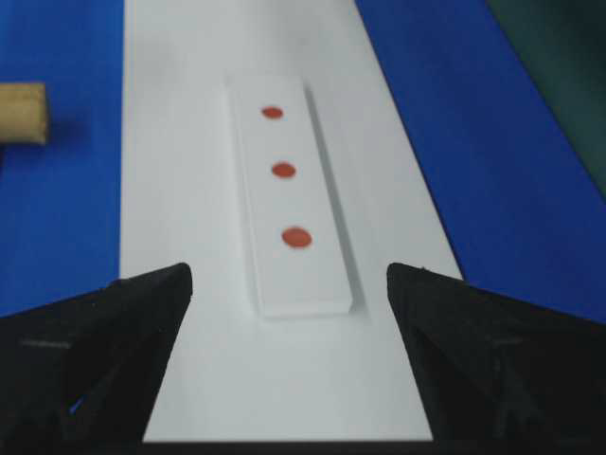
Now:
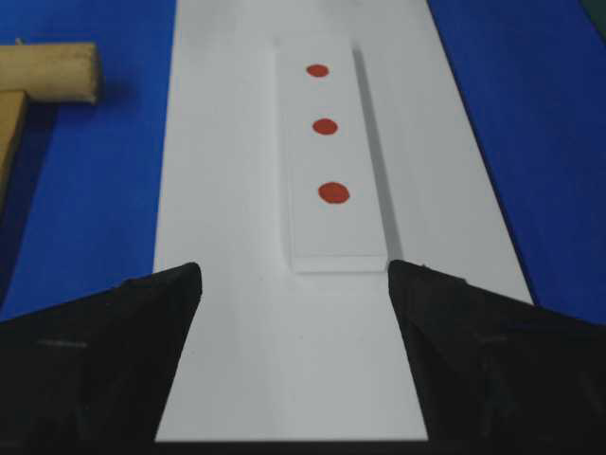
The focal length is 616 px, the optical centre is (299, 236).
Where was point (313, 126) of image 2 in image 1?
[272, 169]
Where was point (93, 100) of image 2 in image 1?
[42, 141]
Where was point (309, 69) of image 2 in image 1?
[263, 111]
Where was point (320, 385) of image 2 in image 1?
[295, 433]
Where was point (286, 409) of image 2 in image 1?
out of view
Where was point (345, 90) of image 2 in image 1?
[300, 132]
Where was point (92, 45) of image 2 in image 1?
[41, 87]
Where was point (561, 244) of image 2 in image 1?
[510, 282]
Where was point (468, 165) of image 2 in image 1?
[420, 206]
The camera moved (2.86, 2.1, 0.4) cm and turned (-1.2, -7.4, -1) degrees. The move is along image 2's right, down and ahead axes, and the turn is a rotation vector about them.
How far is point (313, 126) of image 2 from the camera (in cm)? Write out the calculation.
Same point in image 1: (272, 169)
Lens distortion: small
With the camera's turn undone = (272, 169) rotated by (1.2, 7.4, 1) degrees = (353, 156)
Disparity in x = 353 − 313 = 40 px
Pixels from centre = 353 − 299 = 54 px
Depth = (focal length × move right − pixels from centre × move ahead) / disparity = (616 × 2.86 − 54 × 0.4) / 40 = (1761.76 − 21.6) / 40 = 1740.16 / 40 = 43.5 cm
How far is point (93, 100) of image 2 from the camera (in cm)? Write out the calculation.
Same point in image 1: (42, 141)
Lens distortion: small
With the camera's turn undone = (42, 141) rotated by (1.2, 7.4, 1) degrees = (132, 129)
Disparity in x = 132 − 93 = 39 px
Pixels from centre = 132 − 299 = -167 px
Depth = (focal length × move right − pixels from centre × move ahead) / disparity = (616 × 2.86 − (-167) × 0.4) / 39 = (1761.76 − (-66.8)) / 39 = 1828.56 / 39 = 46.9 cm
